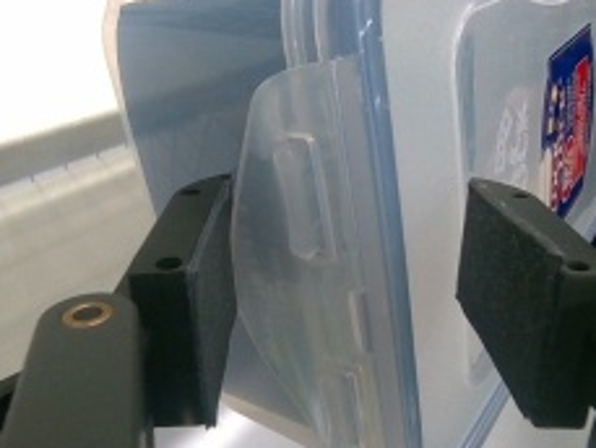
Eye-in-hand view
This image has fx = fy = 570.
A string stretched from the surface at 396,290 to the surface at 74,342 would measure 6.0 centimetres.
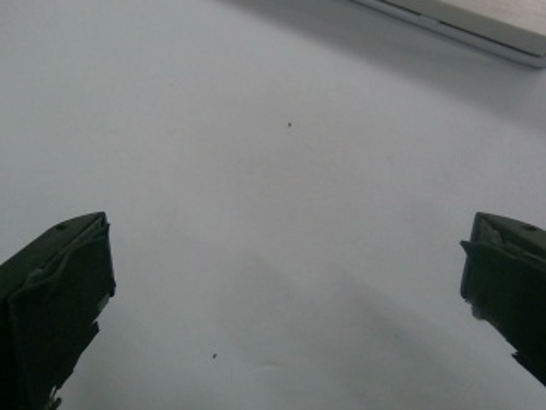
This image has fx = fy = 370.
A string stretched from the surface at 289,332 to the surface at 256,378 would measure 1.8 centimetres.
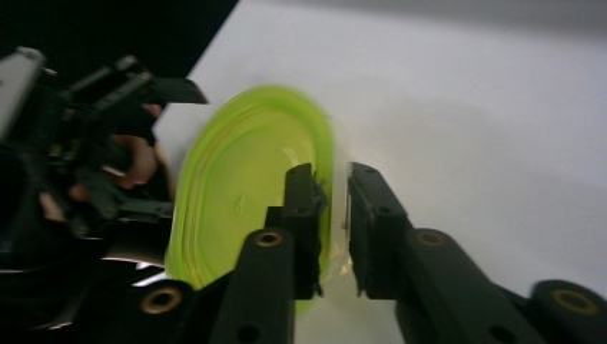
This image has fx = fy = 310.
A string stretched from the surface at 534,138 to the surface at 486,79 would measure 3.8 centimetres.
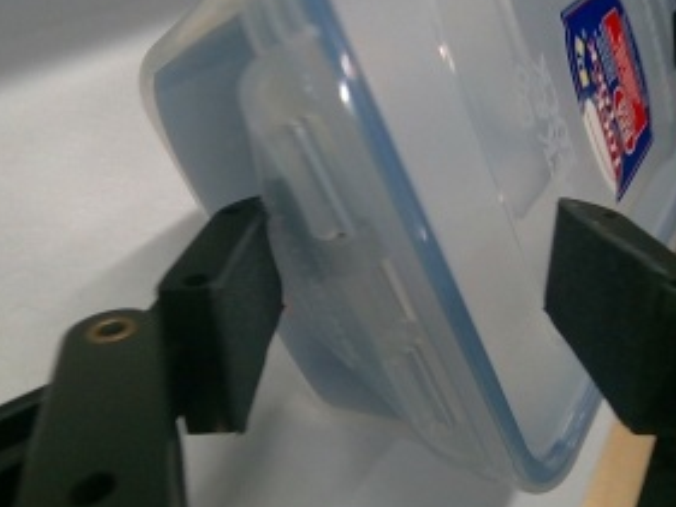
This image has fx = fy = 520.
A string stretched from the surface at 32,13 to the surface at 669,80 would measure 23.7 centimetres.
